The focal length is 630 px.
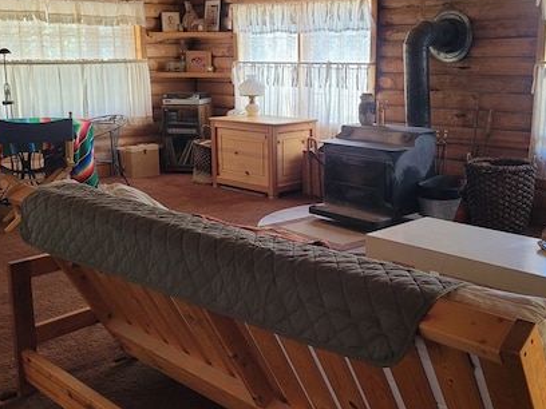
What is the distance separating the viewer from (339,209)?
15.7ft

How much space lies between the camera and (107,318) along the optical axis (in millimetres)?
2451

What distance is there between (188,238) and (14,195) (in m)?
0.88

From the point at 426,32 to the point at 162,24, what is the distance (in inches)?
139

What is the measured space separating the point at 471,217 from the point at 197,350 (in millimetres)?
2973

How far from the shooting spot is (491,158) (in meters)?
4.54

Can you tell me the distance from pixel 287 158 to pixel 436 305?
188 inches

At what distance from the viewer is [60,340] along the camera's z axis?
300 centimetres

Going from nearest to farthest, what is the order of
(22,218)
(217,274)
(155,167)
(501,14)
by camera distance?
(217,274) < (22,218) < (501,14) < (155,167)

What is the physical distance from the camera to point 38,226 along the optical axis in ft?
6.46

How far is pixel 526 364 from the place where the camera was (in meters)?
0.96

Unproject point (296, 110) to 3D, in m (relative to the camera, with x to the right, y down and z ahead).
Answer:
(0.24, -0.96, 6.40)

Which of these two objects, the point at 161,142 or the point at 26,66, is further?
the point at 161,142

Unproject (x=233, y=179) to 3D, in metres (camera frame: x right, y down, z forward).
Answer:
(-0.38, -0.24, 6.14)

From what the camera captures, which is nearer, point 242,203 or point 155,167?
point 242,203

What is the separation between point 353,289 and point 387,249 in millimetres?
2023

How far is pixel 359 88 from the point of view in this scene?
570cm

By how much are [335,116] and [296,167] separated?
625 mm

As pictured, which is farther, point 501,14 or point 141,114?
point 141,114

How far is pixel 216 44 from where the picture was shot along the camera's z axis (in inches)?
285

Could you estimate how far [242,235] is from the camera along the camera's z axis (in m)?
1.48

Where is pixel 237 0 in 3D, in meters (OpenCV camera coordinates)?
(-0.38, -2.20, 6.76)

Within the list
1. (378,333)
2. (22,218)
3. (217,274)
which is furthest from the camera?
(22,218)
